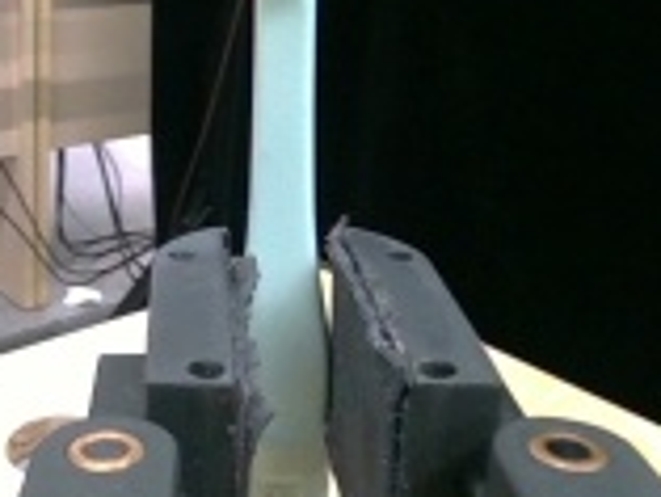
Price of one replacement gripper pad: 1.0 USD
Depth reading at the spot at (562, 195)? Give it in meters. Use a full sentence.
The distance between the lens and the spot at (562, 195) is 1.197 m.

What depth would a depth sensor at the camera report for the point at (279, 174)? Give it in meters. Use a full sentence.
Seen from the camera, the point at (279, 174) lies at a depth of 0.097 m.

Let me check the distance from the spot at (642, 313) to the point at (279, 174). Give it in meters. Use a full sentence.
The vector from the spot at (642, 313) to the point at (279, 174) has a length of 1.112 m.

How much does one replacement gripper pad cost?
One replacement gripper pad costs 1.0 USD.

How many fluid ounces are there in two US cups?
There are 16 US fluid ounces in two US cups.

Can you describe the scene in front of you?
My two dark gripper jaws, lined with frayed grey padding, are on either side of a long, smooth, pale blue-green object. Below is a light-coloured surface, and much of the background is black. On the left, beyond the black area, there are some dark cables and a beige structure.

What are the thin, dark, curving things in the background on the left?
Cables

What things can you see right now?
I can see my gripper's two jaws, a long pale blue-green object, a light tabletop, a black backdrop and some dark cables.

